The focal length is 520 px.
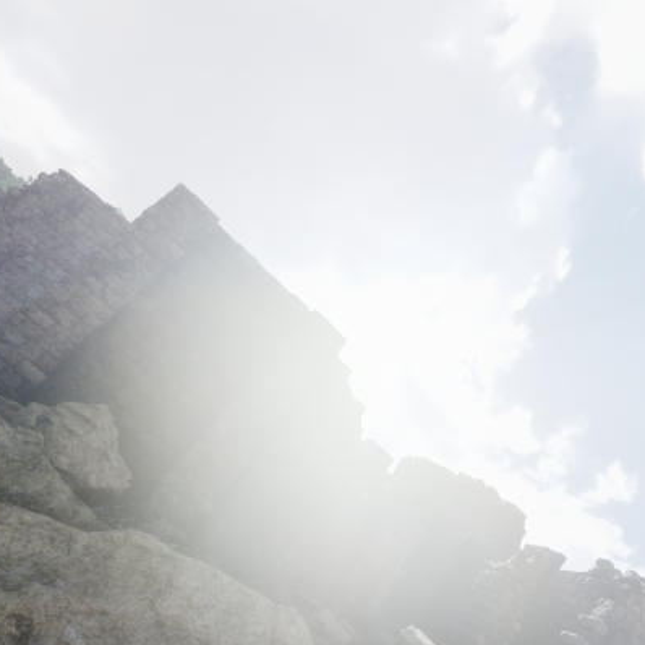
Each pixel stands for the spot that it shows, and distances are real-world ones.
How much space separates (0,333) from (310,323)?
7.00m

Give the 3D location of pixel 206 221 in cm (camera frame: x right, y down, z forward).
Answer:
(-293, -256, 1458)

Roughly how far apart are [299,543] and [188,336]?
613 centimetres

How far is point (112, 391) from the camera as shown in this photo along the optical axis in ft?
42.3

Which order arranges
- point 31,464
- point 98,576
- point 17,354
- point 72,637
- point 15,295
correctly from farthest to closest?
point 15,295, point 17,354, point 31,464, point 98,576, point 72,637

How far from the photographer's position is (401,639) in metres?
10.7

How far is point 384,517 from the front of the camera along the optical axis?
14162 mm

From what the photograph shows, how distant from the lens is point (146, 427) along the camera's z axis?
12.9 meters

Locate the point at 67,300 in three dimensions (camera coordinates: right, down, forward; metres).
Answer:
(-5.72, -0.39, 12.91)

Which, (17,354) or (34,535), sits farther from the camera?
(17,354)

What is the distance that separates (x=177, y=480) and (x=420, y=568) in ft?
37.9

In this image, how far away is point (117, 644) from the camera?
7432 millimetres

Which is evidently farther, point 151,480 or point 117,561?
point 151,480

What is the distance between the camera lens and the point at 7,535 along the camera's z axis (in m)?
8.12

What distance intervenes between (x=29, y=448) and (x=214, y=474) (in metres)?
4.24

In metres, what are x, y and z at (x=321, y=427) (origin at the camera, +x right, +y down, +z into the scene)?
(0.03, 3.00, 14.48)

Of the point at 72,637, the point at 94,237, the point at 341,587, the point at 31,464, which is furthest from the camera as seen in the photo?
the point at 94,237

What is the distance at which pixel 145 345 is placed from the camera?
44.1ft

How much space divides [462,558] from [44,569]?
17144 mm

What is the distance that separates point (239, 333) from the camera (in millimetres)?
14305

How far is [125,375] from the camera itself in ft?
42.9

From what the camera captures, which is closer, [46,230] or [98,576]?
[98,576]

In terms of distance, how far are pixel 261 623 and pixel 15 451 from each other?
206 inches
